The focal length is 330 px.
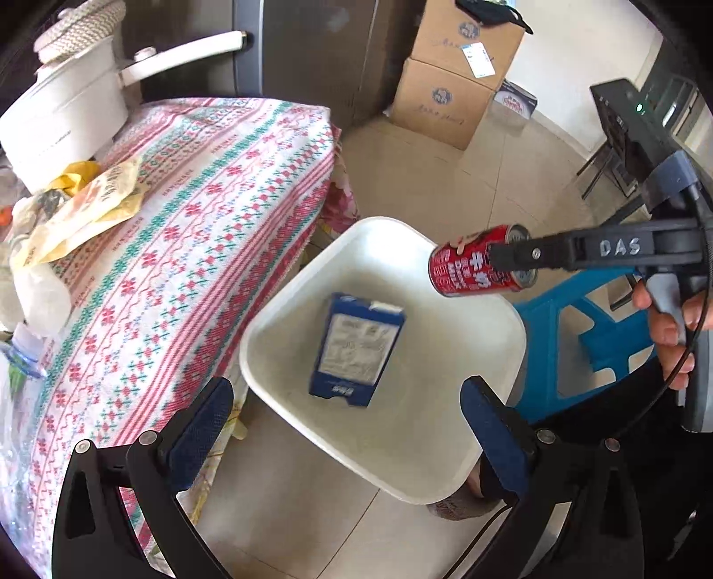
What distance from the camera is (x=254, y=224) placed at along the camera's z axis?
0.196 metres

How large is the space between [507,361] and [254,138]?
1.195 ft

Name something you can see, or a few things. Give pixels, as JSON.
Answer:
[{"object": "box", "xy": [357, 350]}]

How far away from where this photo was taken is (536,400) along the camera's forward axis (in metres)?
0.380

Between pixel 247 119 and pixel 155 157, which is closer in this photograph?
pixel 155 157

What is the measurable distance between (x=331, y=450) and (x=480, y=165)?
1100mm

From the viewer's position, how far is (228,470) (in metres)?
0.367

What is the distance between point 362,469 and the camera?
178 mm

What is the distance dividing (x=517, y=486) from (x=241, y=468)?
45.6 centimetres

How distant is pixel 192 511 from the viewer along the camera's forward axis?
0.154 meters

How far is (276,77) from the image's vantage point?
1.214 feet

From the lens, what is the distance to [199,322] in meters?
0.163

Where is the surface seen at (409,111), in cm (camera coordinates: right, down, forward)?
(22.9, -72.0, 84.8)

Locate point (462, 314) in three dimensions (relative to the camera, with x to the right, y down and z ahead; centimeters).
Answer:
(13.7, 1.6, 31.3)

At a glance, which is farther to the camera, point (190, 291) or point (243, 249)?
point (243, 249)

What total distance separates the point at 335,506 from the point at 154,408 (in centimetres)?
38.0

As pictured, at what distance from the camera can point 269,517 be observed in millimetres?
343
